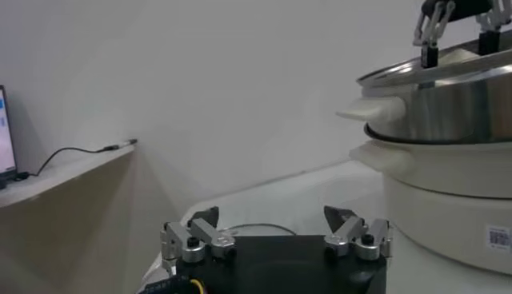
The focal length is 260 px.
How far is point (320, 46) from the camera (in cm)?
62.7
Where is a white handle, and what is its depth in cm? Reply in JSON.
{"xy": [382, 109], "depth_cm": 26.9}
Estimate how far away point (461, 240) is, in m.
0.265
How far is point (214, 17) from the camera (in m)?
0.620
